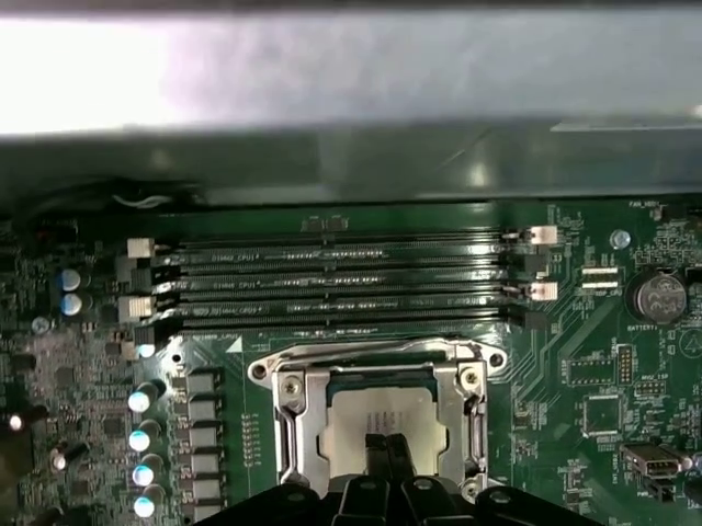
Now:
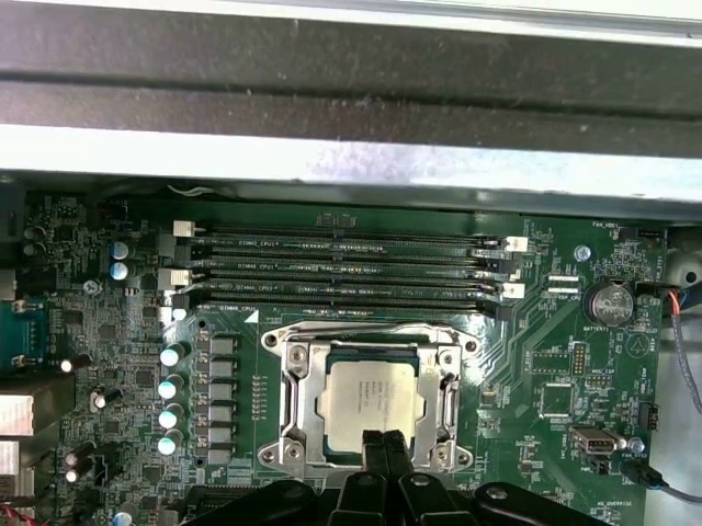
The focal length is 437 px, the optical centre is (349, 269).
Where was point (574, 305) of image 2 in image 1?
[614, 301]
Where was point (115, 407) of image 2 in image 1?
[82, 464]
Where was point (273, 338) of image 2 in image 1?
[262, 368]
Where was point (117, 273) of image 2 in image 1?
[69, 306]
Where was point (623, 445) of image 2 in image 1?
[689, 465]
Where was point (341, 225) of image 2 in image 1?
[331, 228]
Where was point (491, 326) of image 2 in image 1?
[519, 334]
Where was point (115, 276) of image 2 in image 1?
[67, 310]
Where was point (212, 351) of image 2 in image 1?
[189, 390]
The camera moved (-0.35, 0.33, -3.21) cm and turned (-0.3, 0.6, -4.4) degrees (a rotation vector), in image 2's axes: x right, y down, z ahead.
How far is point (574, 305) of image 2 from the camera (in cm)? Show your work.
In image 1: (614, 301)
Lens distortion: small
Without the rotation = (614, 301) rotated by (0.3, -0.6, 4.4) degrees = (605, 318)
Parallax in x = 605 - 574 = 31 px
Pixels from centre = 605 - 349 = 256 px
Depth = (focal length * move right - pixels from centre * move ahead) / parallax = (437 * (-0.35) - 256 * (-3.21)) / 31 = (-152.95 - (-821.76)) / 31 = 668.81 / 31 = 21.6 cm
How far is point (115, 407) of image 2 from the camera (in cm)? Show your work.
In image 1: (82, 464)
Lens distortion: small
Without the rotation = (82, 464) rotated by (0.3, -0.6, 4.4) degrees = (62, 441)
Parallax in x = 62 - 115 = -53 px
Pixels from centre = 62 - 349 = -287 px
Depth = (focal length * move right - pixels from centre * move ahead) / parallax = (437 * (-0.35) - (-287) * (-3.21)) / (-53) = (-152.95 - 921.27) / (-53) = -1074.22 / (-53) = 20.3 cm
